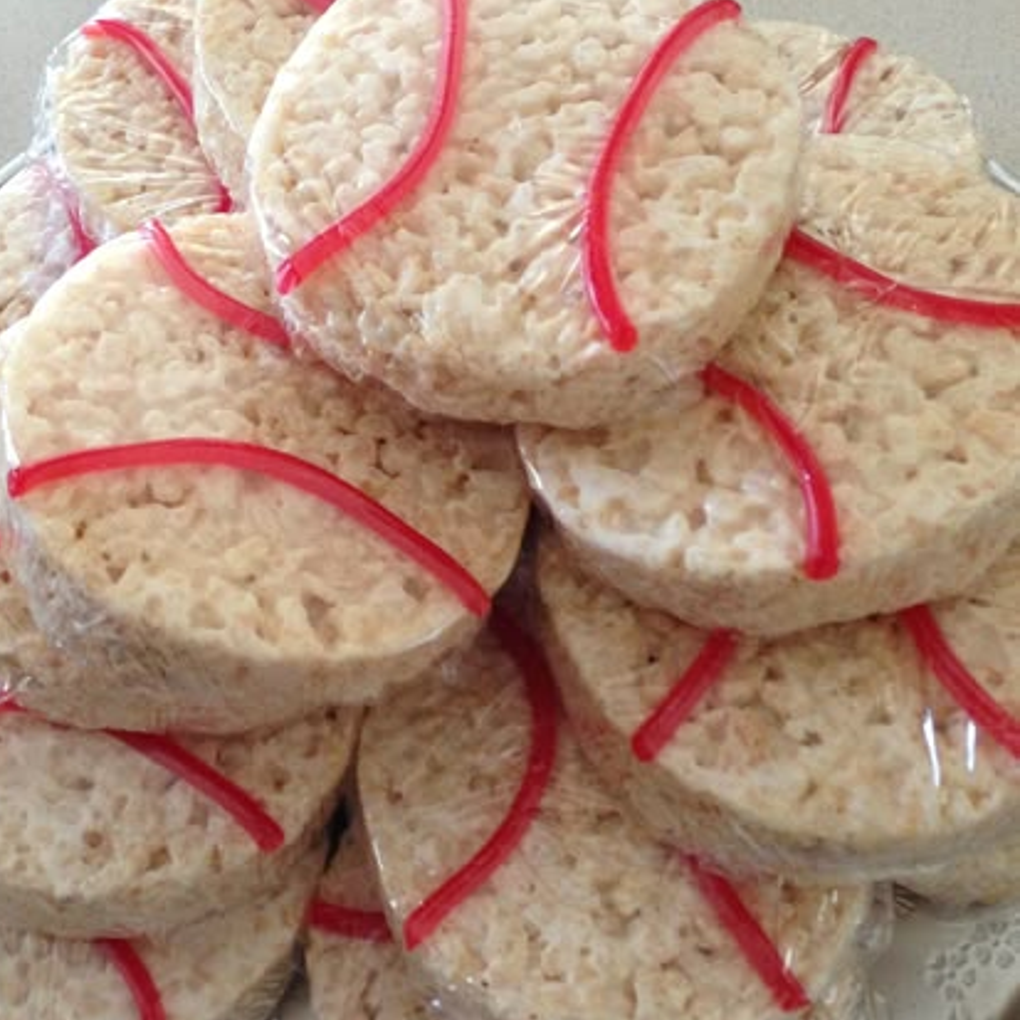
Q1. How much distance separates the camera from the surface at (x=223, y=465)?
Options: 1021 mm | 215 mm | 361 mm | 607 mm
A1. 361 mm

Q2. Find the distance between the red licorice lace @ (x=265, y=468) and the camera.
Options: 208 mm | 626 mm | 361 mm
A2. 361 mm

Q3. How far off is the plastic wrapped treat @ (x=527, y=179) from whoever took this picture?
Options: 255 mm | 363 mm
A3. 363 mm

